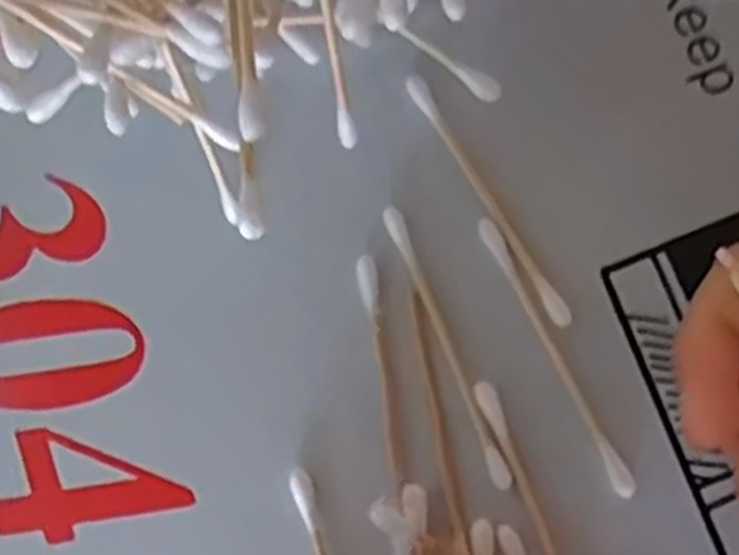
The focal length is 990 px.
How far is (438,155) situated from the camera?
242 millimetres

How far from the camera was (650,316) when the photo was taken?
23.5 centimetres

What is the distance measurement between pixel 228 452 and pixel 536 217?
0.303ft

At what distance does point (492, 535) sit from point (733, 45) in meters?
0.136

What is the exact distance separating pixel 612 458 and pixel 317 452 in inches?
2.70

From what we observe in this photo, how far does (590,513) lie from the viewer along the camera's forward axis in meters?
0.225

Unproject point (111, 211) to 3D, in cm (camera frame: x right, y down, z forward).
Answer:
(-6.3, -1.6, 24.5)

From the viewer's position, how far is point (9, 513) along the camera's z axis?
23.2cm

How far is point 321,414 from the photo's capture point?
0.773 ft

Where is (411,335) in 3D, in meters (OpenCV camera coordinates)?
(0.010, 0.014, 0.235)

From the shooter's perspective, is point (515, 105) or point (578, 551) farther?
point (515, 105)

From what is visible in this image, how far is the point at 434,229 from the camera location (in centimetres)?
23.9

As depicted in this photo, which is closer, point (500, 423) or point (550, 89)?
point (500, 423)

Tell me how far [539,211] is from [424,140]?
33mm

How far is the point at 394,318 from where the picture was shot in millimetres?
236

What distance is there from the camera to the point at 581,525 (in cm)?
22.4

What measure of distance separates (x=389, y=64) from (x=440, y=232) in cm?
4.4

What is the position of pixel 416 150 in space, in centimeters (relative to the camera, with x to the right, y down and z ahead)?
(1.2, -3.1, 24.3)

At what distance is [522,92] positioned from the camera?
251 millimetres

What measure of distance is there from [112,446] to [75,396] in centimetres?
1.5
